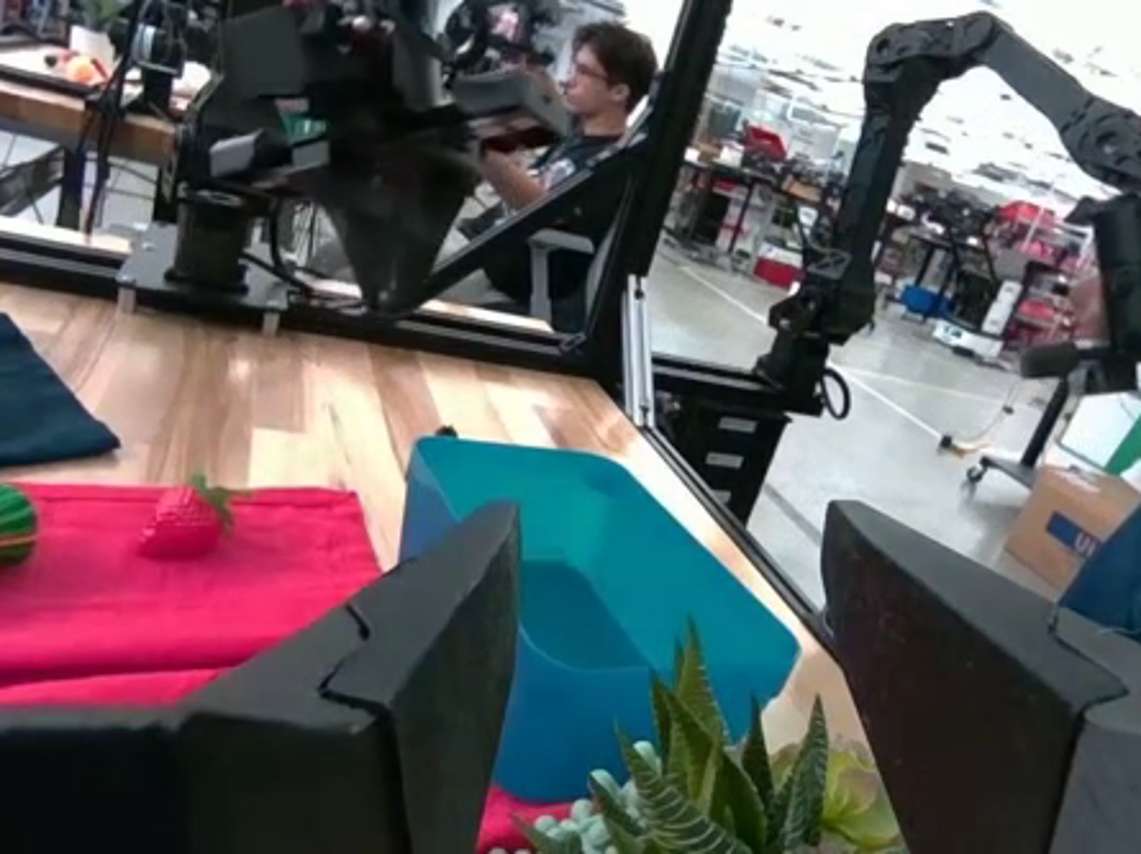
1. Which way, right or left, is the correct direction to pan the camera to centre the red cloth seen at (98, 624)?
left
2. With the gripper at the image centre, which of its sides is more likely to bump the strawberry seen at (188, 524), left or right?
left
